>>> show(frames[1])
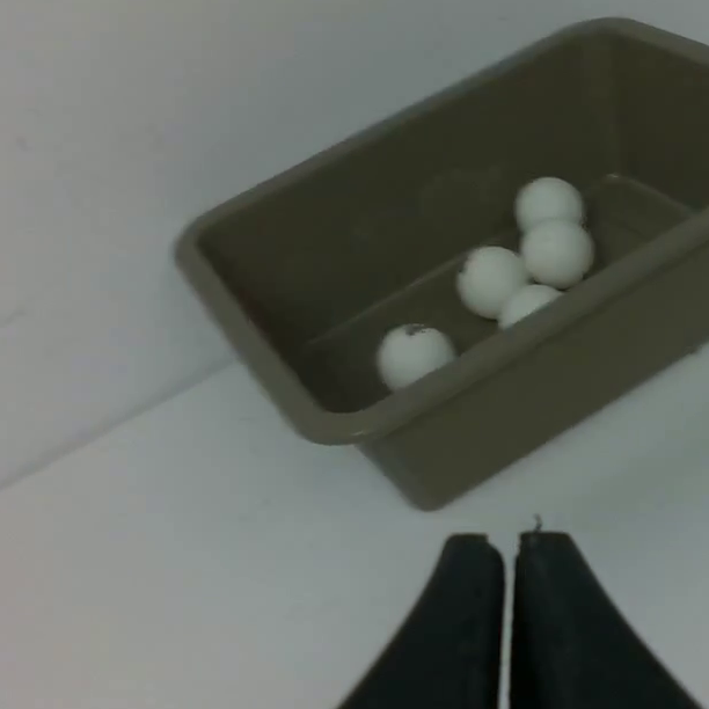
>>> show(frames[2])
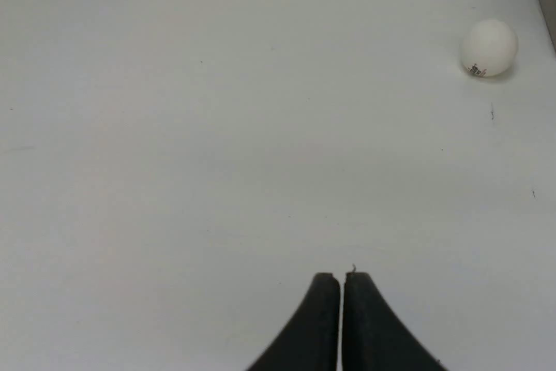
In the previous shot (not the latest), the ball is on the right.
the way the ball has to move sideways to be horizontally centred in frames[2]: left.
